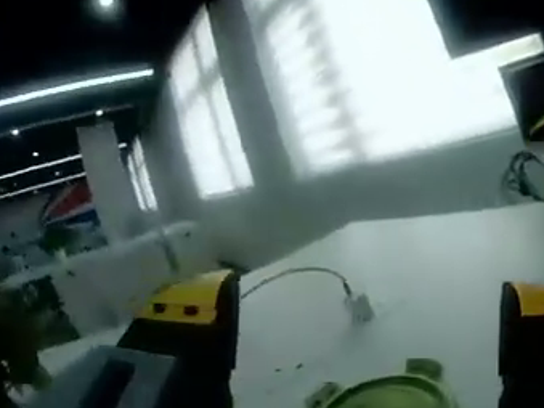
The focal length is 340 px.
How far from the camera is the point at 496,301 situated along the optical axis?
1.406 ft

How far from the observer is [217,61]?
288.6cm

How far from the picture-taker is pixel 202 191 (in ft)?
13.06

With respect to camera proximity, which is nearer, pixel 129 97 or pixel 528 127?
pixel 528 127

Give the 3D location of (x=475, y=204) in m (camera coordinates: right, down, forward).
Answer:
(0.884, 0.032, 1.303)

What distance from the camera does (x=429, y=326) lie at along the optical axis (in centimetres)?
45.9

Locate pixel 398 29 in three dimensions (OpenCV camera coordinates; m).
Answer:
(0.574, -0.813, 1.356)

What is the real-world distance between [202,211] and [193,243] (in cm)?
118.4

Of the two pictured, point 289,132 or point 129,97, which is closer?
point 289,132

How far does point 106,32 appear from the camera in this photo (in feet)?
9.56

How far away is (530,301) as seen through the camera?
75mm

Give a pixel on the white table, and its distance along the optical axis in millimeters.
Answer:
(472, 265), 581 millimeters

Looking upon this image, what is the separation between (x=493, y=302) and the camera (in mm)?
429

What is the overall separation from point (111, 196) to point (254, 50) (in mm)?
3400

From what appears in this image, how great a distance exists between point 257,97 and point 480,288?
7.434 ft

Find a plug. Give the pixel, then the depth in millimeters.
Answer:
(358,309), 561 millimeters

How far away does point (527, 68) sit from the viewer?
668mm

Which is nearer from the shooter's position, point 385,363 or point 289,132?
point 385,363

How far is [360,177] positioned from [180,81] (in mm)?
2852
